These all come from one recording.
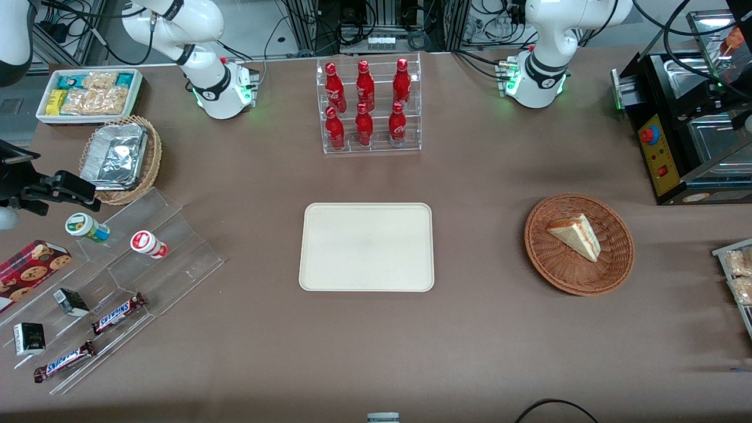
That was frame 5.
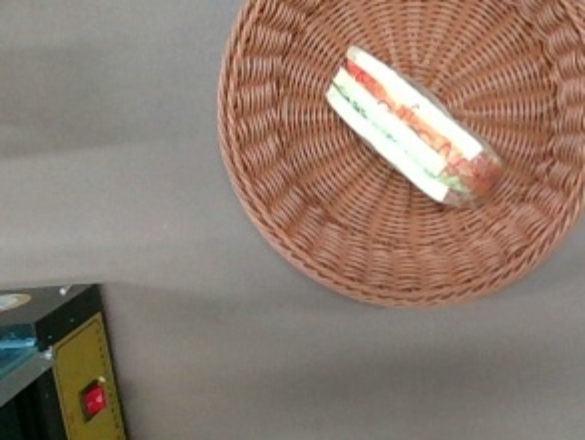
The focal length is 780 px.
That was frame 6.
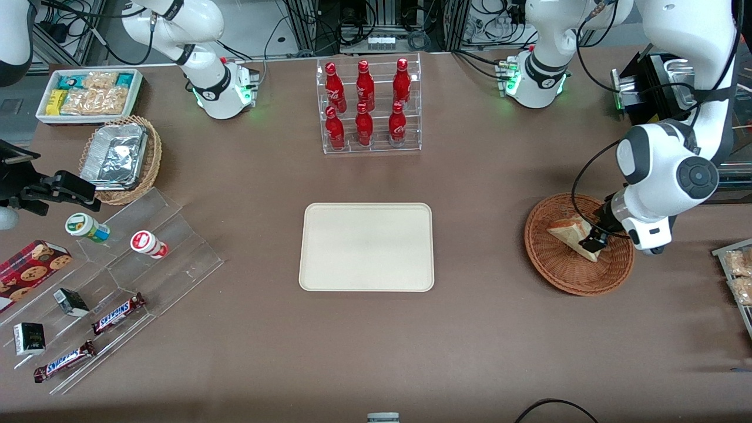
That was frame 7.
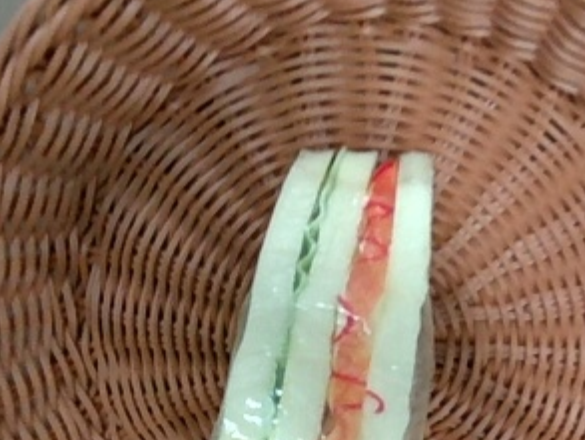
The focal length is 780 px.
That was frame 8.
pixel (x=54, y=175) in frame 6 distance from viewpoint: 69 cm.
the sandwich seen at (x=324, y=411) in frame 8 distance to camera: 20 cm.
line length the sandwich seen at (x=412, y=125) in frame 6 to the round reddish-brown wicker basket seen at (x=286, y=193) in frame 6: 14 cm.
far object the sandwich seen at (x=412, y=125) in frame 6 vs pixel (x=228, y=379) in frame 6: Pixel (x=228, y=379) in frame 6.
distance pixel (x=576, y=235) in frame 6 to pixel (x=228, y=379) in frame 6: 33 cm.
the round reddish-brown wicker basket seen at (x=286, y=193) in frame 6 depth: 63 cm.
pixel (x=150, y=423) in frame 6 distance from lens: 72 cm.
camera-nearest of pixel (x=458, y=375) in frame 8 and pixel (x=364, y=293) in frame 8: Pixel (x=364, y=293) in frame 8.
